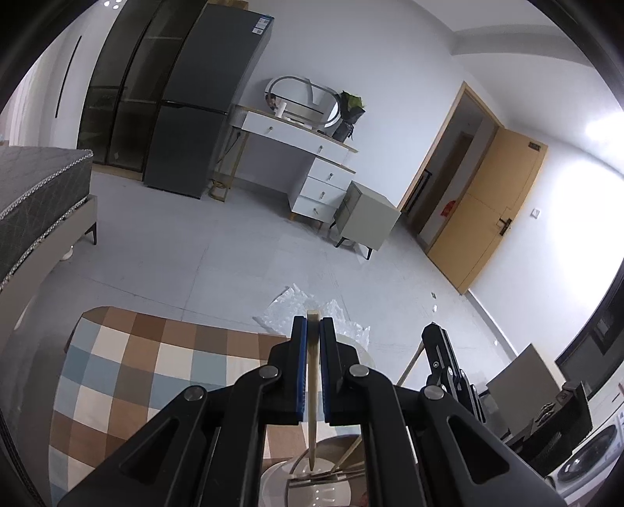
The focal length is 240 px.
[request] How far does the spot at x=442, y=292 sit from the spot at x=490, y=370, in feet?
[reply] 3.2 ft
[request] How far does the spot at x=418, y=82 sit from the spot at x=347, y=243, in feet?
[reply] 5.8 ft
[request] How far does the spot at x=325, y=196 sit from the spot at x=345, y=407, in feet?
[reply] 6.0 ft
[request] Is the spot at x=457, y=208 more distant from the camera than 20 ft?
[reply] Nope
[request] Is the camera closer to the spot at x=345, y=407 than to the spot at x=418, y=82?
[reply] Yep
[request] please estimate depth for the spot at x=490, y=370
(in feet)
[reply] 4.5 ft
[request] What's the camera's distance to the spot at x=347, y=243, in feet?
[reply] 6.6 ft
